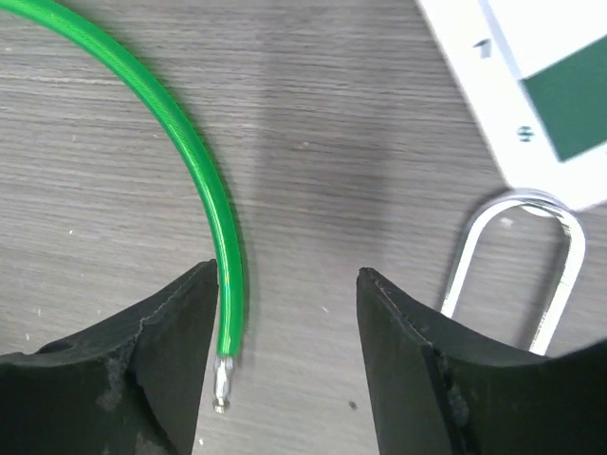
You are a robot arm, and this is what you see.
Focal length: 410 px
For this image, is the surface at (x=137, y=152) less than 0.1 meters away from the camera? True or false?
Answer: False
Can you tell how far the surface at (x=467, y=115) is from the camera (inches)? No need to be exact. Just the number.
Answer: 7
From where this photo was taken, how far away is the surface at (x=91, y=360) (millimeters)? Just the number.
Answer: 61
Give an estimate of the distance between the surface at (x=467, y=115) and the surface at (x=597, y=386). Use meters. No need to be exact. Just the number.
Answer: 0.15
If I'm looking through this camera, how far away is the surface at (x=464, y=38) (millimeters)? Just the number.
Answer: 159
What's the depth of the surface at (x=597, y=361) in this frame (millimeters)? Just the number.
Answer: 38
